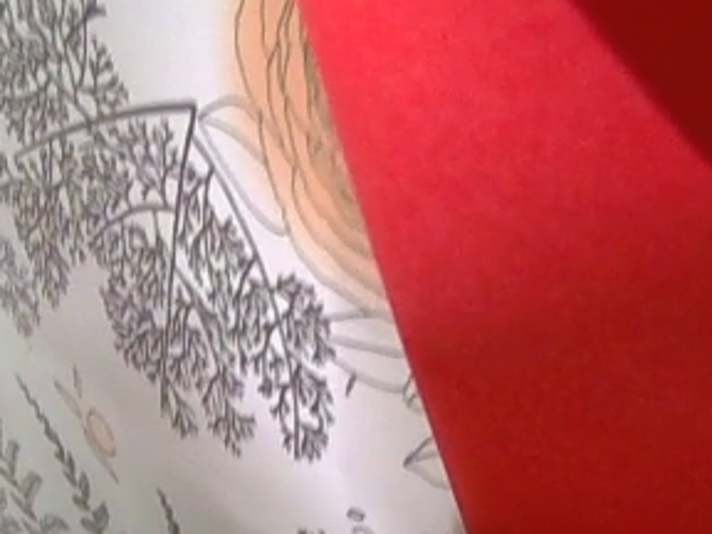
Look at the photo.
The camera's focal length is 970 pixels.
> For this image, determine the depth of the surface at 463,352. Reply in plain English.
78 millimeters from the camera.
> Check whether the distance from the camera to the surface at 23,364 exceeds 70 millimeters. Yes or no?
Yes
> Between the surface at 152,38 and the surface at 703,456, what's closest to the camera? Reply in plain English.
That's the surface at 703,456.
